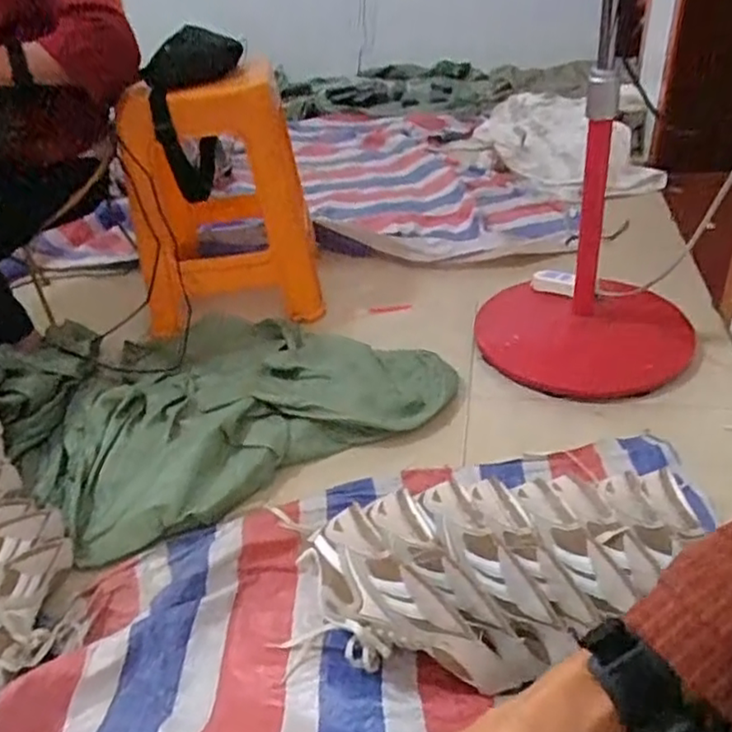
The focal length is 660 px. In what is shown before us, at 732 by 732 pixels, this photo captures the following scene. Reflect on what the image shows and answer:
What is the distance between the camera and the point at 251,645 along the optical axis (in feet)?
2.619

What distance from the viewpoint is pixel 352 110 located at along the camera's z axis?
235.0 centimetres

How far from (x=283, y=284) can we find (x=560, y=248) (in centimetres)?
62.3

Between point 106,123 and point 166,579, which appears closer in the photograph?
point 166,579

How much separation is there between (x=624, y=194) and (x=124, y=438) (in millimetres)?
1326

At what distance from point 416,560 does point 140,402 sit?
0.615m

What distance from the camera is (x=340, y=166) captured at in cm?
202.1

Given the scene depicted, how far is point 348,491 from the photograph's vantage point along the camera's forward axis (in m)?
0.967

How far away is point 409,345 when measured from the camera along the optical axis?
4.717ft

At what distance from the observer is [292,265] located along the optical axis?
130.7cm

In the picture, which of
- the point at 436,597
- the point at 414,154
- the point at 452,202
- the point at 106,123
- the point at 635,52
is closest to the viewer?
the point at 436,597

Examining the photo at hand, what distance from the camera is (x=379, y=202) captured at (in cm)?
174.9

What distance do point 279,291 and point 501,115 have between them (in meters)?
1.082

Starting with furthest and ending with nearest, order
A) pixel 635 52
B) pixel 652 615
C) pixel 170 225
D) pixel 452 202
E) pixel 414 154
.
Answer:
pixel 414 154, pixel 452 202, pixel 635 52, pixel 170 225, pixel 652 615

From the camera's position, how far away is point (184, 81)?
1.304m

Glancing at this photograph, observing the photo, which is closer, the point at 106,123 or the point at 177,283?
the point at 106,123

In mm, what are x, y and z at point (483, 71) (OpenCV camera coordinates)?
(406, -1019, 2283)

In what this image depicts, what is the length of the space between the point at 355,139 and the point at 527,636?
1.819 metres

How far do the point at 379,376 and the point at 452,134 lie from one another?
3.970 ft

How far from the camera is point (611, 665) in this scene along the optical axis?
34.6cm

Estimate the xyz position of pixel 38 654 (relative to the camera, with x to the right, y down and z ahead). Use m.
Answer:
(-0.387, 0.341, 0.779)

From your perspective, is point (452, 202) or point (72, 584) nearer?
point (72, 584)

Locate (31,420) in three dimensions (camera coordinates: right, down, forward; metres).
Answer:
(-0.526, 0.086, 1.038)
